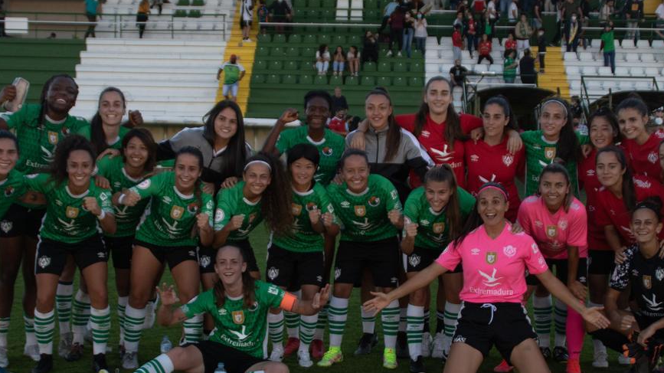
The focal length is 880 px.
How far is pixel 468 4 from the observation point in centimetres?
2334

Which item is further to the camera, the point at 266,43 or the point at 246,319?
the point at 266,43

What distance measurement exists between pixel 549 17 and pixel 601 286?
1800 cm

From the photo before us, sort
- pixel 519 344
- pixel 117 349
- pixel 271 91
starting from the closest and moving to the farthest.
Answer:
1. pixel 519 344
2. pixel 117 349
3. pixel 271 91

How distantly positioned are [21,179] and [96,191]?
445mm

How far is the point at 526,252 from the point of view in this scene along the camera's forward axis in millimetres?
5408

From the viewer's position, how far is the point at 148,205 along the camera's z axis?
5.81 m

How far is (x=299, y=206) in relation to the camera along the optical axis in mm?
5822

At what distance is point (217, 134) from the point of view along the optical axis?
5930 millimetres

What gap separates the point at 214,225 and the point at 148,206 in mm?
512

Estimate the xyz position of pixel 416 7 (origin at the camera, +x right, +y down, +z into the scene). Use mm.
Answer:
(2178, -4632, 22775)

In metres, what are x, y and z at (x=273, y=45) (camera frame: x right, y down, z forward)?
(-1.48, -3.59, 22.50)

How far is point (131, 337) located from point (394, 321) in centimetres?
172

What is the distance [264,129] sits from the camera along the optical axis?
17380mm

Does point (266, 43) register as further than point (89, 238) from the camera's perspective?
Yes

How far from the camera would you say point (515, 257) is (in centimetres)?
543

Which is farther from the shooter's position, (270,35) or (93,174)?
(270,35)

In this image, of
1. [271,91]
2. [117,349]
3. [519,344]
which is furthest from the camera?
[271,91]

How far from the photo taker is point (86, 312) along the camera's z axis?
20.8ft

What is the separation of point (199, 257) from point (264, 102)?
1495cm

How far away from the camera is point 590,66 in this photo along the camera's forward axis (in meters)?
21.5

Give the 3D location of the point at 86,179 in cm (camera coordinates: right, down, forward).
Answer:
(-151, -4, 546)

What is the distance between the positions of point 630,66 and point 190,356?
18.7 metres
